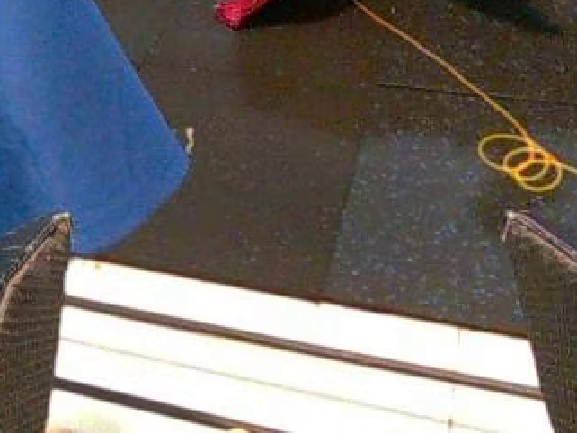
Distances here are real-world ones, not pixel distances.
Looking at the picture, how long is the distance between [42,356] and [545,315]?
0.069m

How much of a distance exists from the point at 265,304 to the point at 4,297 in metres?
0.909

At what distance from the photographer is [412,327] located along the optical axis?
95.7 cm

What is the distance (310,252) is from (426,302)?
169 millimetres

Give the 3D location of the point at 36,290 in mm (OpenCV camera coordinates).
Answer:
(-32, 9, 93)

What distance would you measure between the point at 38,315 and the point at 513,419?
0.869m

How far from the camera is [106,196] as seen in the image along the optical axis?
393 mm

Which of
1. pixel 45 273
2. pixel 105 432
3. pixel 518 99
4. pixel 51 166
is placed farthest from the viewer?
pixel 518 99

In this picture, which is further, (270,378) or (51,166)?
(270,378)

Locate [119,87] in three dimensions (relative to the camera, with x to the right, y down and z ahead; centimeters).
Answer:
(-9.0, -6.9, 38.0)

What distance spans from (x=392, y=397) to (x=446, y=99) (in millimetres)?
531

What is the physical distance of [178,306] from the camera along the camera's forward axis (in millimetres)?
988

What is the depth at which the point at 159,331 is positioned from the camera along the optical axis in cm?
96.3

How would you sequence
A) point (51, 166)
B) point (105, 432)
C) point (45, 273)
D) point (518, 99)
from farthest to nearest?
point (518, 99), point (105, 432), point (51, 166), point (45, 273)

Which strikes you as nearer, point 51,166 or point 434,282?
point 51,166

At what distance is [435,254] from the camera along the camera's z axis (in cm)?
102.4

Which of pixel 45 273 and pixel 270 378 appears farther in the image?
pixel 270 378

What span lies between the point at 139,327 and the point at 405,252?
37.1cm

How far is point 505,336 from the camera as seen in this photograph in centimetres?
94.6

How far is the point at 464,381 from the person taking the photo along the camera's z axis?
2.993 ft

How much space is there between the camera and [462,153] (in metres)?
1.139

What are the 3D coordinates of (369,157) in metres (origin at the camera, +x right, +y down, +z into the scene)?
(0.121, -0.092, 1.143)

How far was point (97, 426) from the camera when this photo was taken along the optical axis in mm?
886
